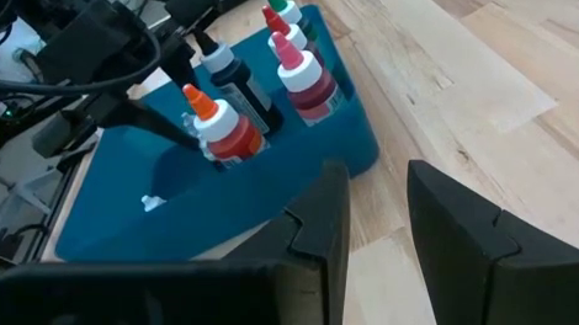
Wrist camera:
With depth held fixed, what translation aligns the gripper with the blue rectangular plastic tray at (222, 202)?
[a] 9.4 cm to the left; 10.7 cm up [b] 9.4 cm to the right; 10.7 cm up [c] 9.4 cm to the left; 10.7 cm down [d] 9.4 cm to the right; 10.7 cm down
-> c
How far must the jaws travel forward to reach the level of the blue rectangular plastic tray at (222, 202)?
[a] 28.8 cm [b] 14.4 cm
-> b
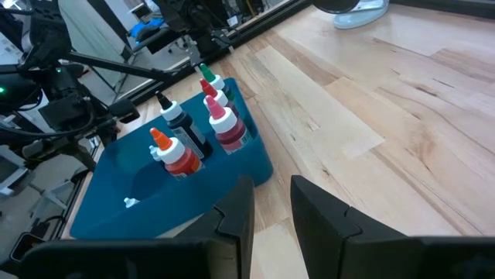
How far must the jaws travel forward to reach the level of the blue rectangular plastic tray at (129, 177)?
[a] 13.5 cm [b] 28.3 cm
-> b
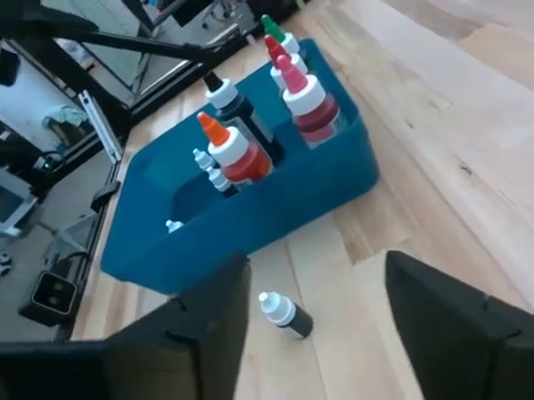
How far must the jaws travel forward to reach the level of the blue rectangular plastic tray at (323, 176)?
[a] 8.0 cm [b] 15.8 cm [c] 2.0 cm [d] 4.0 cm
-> b
